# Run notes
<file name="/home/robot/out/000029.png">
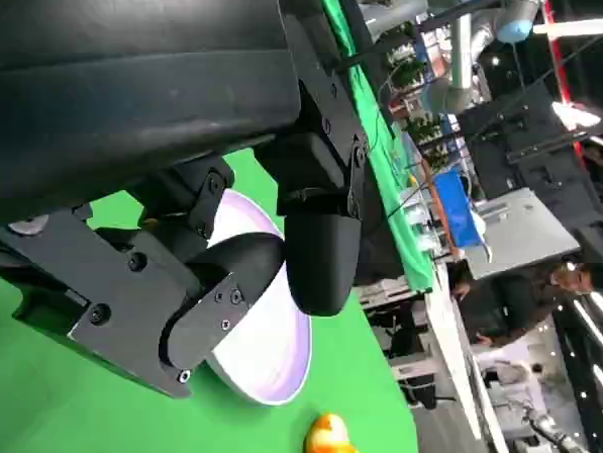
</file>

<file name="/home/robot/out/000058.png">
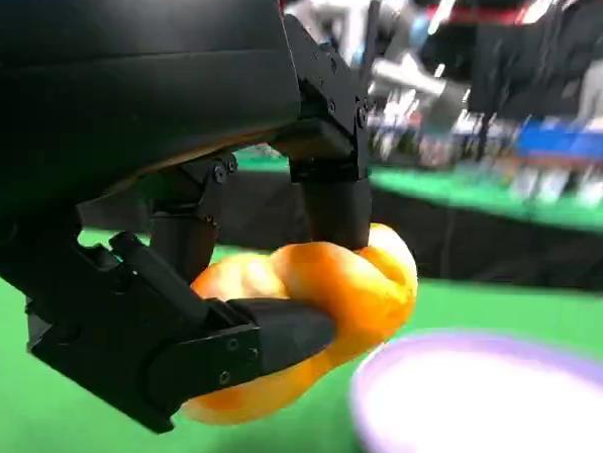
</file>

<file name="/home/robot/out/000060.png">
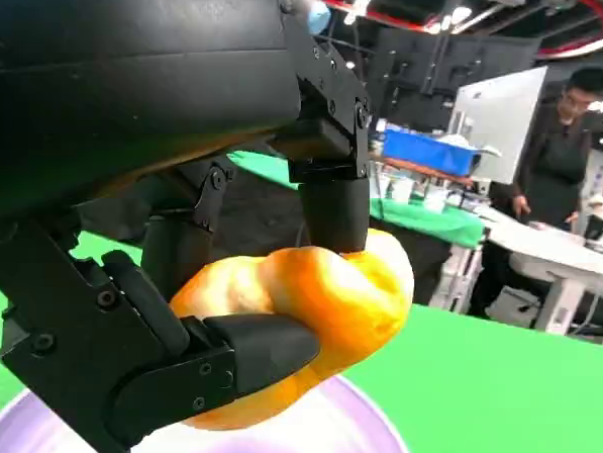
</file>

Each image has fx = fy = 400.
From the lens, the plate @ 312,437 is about 0.232m away.
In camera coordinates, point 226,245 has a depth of 1.092m.
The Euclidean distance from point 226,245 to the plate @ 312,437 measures 0.888m.
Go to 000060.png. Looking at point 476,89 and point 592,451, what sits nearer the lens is point 592,451.
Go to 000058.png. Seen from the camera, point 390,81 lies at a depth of 1.377m.
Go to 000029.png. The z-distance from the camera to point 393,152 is 1.248m.
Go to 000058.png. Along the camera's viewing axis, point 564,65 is 1.893m out.
